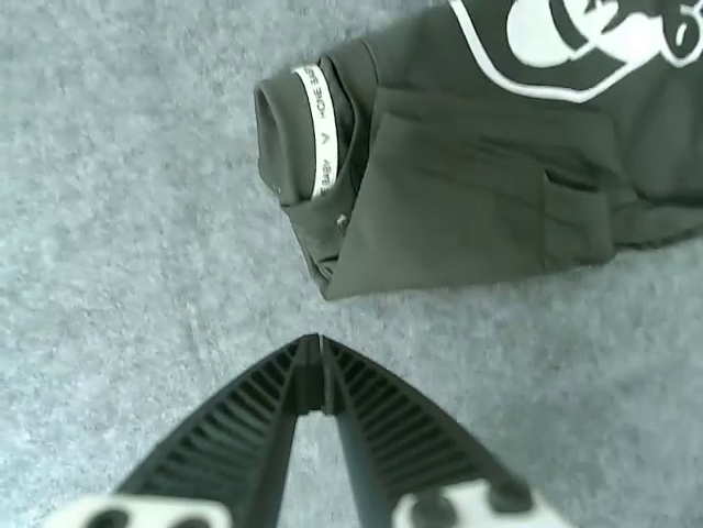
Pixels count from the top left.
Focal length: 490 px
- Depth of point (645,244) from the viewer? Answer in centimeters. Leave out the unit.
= 23.7
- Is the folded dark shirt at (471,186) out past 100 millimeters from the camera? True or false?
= true
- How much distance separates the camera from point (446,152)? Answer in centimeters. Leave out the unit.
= 22.7
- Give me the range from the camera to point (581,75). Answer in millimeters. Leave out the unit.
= 235
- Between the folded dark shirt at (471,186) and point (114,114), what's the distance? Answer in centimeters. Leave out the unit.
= 18.0
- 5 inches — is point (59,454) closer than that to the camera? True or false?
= false
